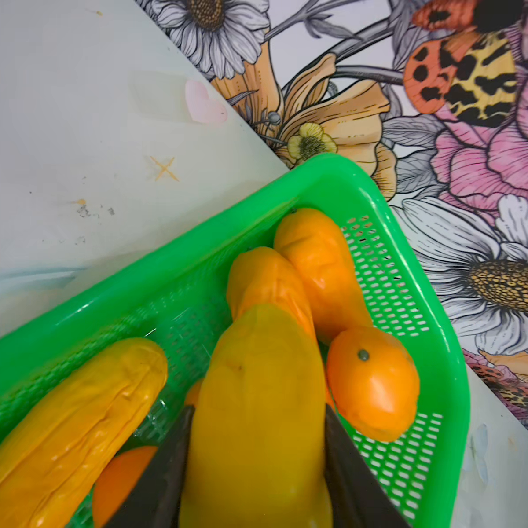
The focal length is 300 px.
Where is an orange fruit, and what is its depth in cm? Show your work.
Pixel: (372, 375)
Opposite edges: (353, 328), (395, 439)
Size in the image = sqrt((395 - 353)**2 + (439 - 328)**2) = 119 px
True size ~ 8.1 cm
Depth = focal length * true size / size in the image = 300 * 8.1 / 119 = 20.4 cm
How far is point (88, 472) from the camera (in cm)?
14.2
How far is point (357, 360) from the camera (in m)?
0.203
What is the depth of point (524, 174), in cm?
26.3
